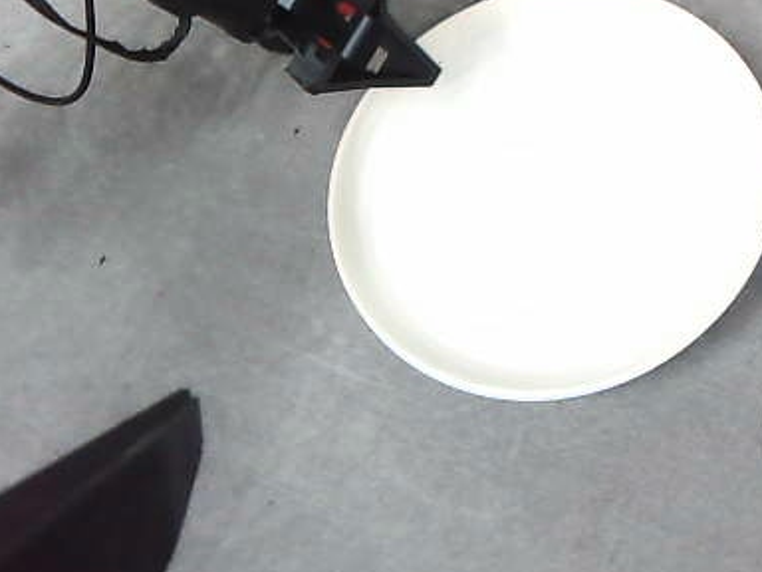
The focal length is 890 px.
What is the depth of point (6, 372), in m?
0.459
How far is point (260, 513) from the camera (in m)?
0.399
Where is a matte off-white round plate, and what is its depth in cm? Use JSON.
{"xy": [552, 215], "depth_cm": 42.0}
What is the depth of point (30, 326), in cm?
46.8
